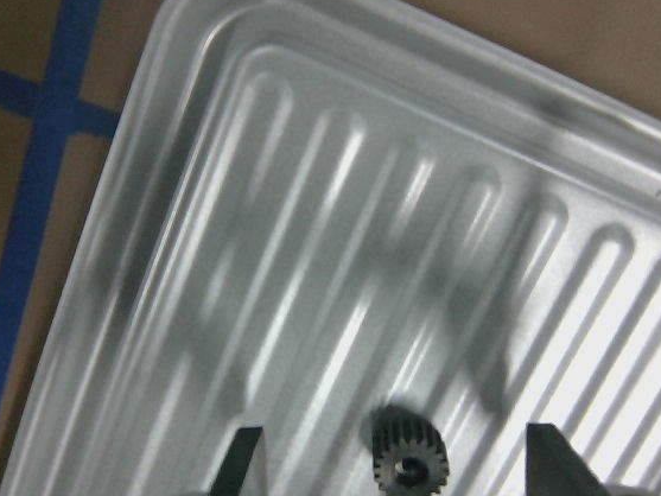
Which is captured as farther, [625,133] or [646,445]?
[646,445]

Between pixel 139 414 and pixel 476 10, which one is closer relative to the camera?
pixel 476 10

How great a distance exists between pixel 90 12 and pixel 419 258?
0.355 ft

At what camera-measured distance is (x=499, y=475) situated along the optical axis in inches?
6.51

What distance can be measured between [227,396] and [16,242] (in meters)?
0.07

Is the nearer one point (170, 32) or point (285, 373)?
point (170, 32)

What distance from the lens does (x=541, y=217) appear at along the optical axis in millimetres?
149

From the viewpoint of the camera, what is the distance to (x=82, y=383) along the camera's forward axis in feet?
0.53

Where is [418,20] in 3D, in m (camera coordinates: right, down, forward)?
(0.022, -0.057, 0.137)

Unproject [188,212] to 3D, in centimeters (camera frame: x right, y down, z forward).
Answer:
(-3.9, -1.0, 15.2)

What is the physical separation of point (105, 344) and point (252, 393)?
4.4 centimetres

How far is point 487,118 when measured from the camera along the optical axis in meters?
0.14

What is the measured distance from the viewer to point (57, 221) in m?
0.16

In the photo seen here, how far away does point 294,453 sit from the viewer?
0.544 ft

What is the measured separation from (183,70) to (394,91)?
0.05 m

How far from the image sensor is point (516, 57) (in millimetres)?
140

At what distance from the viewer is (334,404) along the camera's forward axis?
0.16 m

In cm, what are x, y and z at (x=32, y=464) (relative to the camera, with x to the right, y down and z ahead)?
(-8.9, 6.5, 16.8)

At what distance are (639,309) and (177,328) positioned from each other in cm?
13.1

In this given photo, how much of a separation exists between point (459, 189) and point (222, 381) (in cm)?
8.7

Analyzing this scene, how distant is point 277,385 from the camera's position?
16.1 centimetres
